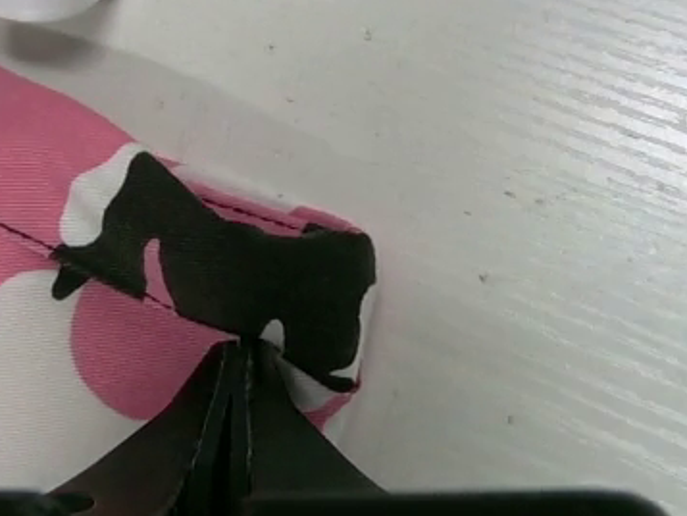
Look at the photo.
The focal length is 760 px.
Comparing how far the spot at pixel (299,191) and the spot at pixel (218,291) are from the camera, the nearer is the spot at pixel (218,291).
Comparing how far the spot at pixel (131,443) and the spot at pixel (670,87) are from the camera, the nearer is the spot at pixel (131,443).
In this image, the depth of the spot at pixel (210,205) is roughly 15.1 cm.
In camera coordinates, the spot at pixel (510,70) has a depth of 15.6 cm.
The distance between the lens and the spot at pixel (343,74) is 16.4 cm.
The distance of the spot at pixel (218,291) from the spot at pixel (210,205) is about 2.0 cm.
